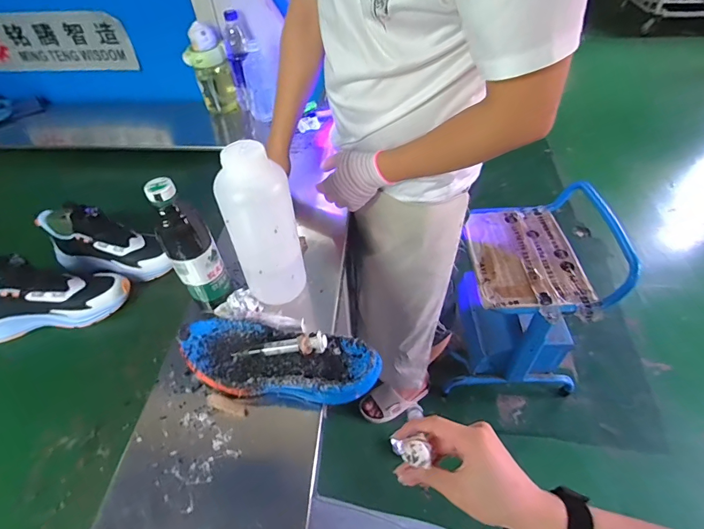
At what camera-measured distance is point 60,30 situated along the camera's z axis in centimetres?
99.6

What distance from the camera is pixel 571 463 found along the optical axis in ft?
3.645

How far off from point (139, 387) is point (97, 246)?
10.36 inches

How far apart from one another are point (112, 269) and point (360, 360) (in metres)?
0.476

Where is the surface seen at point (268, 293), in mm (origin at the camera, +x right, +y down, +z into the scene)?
(-127, 44, 607)

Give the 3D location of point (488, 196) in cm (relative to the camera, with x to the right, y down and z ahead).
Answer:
(65.7, -32.5, 190.9)

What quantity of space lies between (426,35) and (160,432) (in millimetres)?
596

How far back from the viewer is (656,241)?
6.565 ft

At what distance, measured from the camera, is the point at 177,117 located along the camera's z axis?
124.0 cm

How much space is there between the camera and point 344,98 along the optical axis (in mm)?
618

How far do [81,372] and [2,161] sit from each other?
78.4 centimetres

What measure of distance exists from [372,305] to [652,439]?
100.4 cm

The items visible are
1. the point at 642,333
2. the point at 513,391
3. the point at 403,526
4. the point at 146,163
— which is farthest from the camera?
the point at 642,333

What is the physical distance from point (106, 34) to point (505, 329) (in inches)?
52.04

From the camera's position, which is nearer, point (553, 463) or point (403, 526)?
point (403, 526)

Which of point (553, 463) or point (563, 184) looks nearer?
point (553, 463)

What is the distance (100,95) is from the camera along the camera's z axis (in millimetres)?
1125

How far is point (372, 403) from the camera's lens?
1215mm

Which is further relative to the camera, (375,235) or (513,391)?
(513,391)

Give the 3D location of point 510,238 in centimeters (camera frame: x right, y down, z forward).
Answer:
(43.4, -7.1, 108.8)

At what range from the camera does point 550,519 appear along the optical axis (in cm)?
34.3

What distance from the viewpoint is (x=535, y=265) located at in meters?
1.017

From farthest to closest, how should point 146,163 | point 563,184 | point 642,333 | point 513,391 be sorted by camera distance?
1. point 563,184
2. point 642,333
3. point 513,391
4. point 146,163
